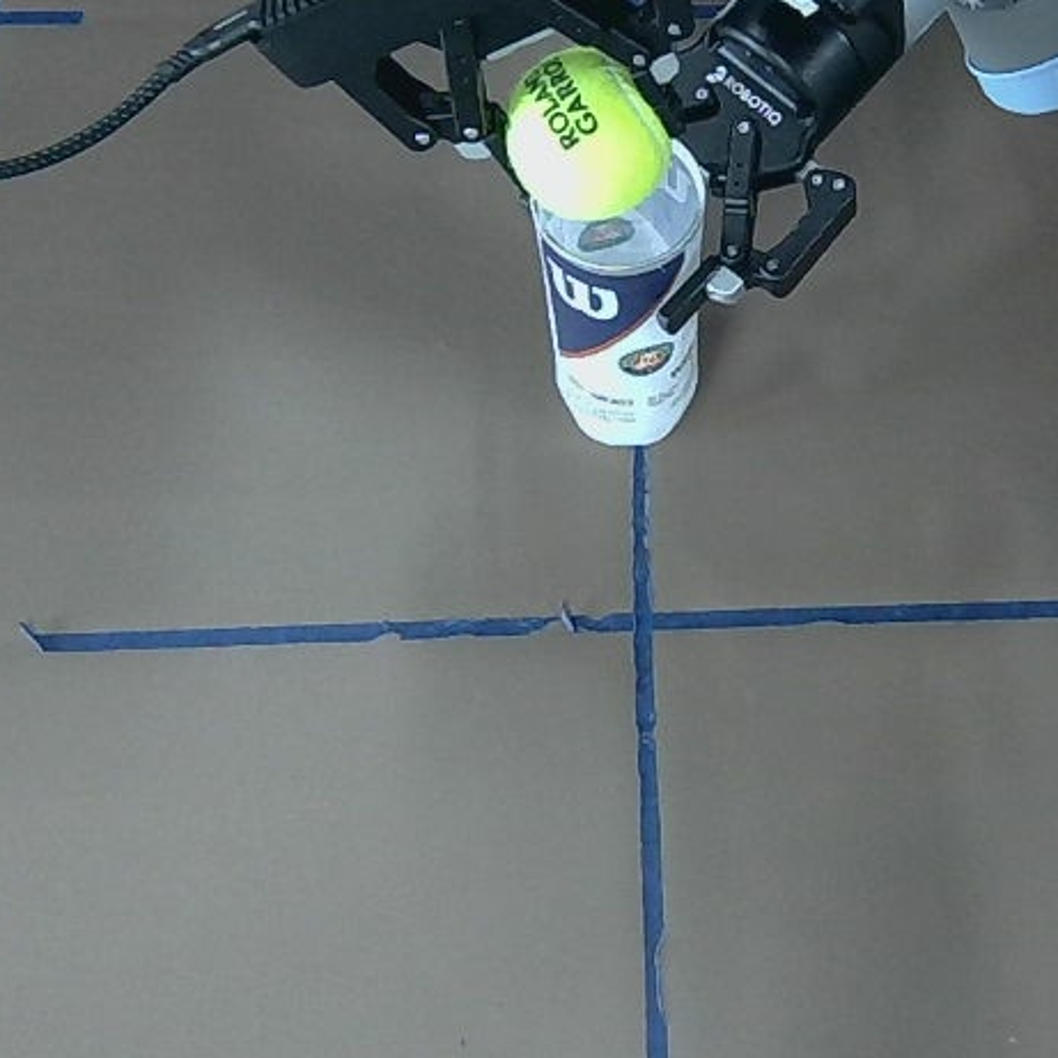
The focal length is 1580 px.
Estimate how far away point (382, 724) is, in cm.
80.8
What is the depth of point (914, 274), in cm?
92.6
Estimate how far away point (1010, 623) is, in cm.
84.1
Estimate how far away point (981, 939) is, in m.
0.777
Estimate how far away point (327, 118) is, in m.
0.951
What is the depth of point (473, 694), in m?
0.814
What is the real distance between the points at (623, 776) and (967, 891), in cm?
18.0
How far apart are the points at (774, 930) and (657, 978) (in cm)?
6.1
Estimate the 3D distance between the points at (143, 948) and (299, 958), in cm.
7.4
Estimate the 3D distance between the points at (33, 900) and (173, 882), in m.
0.065
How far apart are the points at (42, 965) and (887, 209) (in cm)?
60.0
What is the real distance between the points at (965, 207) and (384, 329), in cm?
34.8
